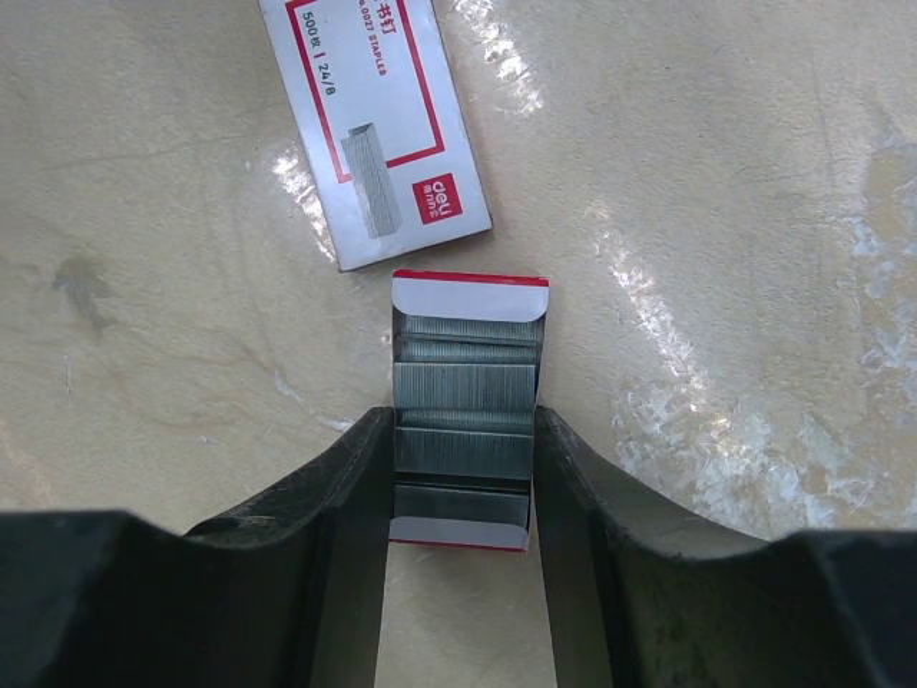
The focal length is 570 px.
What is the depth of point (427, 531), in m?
0.147
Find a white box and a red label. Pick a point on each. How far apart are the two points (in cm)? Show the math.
White box: at (364, 68), depth ≈ 13.1 cm
Red label: at (437, 194), depth ≈ 13.4 cm
Offset in the image plane ≈ 3.3 cm
Depth offset = 13.4 − 13.1 = 0.3 cm
Straight-line distance = √(offset in the image plane² + depth offset²) = √(3.3² + 0.3²) = 3.3 cm
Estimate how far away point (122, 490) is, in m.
0.166
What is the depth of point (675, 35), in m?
0.134
